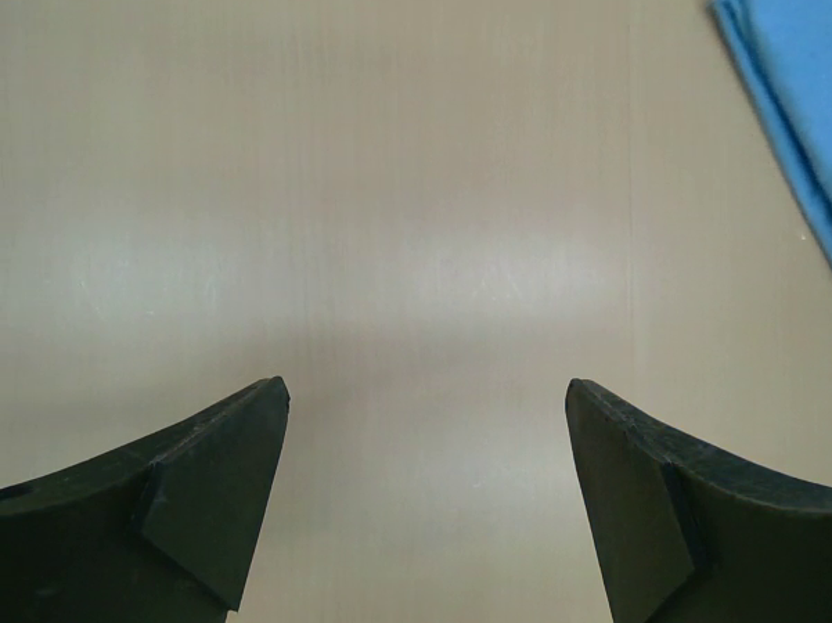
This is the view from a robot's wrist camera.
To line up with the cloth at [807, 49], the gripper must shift right.
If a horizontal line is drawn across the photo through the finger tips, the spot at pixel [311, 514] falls below it.
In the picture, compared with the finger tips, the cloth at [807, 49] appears higher.
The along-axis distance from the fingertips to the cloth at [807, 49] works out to 26.8 cm.
